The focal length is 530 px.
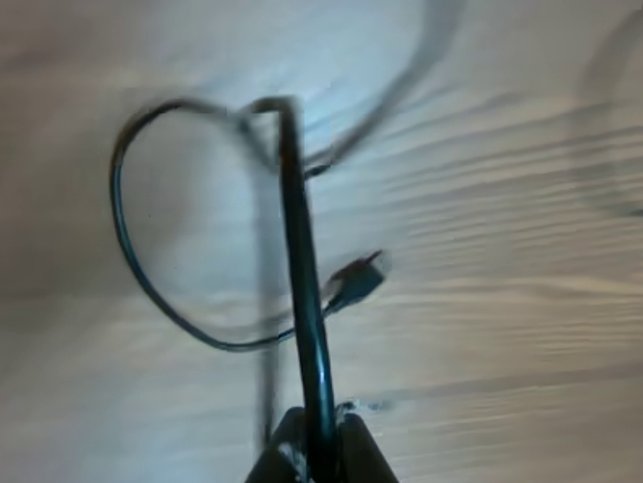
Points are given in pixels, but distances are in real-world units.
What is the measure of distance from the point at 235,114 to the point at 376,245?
110mm

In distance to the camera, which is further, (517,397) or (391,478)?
(517,397)

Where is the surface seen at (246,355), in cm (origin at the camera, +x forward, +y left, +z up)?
(30.7, 4.3, -6.7)

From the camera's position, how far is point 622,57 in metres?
0.329

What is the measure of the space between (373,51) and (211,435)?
239 mm

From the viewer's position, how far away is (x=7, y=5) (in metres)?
0.240

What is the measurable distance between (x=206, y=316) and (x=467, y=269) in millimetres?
163

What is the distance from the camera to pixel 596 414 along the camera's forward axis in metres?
0.391

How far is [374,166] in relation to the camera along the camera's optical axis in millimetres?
302

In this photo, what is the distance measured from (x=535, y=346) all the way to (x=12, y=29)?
356mm

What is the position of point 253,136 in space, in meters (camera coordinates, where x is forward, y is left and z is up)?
(0.281, 0.036, 0.055)

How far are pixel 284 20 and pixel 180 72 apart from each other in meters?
0.059

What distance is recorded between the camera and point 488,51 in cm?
30.5

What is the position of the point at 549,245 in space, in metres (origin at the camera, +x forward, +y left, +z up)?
(0.346, -0.152, -0.003)

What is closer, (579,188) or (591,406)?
(579,188)

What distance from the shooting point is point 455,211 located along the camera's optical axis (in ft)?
1.056

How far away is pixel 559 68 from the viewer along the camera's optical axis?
1.047 ft

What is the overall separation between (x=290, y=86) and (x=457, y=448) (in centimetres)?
26.5

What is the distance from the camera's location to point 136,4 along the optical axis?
0.253 m

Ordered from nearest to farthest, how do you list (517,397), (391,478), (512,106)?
(391,478), (512,106), (517,397)

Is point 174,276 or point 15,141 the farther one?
point 174,276

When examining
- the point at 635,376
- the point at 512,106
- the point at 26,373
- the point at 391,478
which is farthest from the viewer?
the point at 635,376

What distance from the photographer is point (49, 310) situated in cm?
27.3
